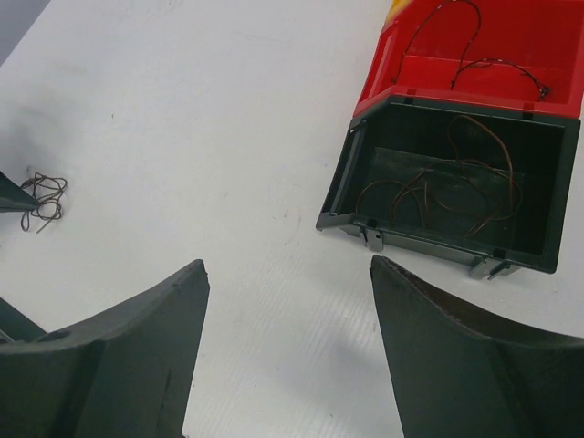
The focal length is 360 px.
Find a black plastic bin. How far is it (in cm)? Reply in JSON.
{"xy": [396, 140], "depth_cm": 34.9}
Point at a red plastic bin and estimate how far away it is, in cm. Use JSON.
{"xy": [534, 34], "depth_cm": 32.2}
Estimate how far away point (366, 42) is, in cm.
42.5
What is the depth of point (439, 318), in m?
0.084
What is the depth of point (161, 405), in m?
0.096
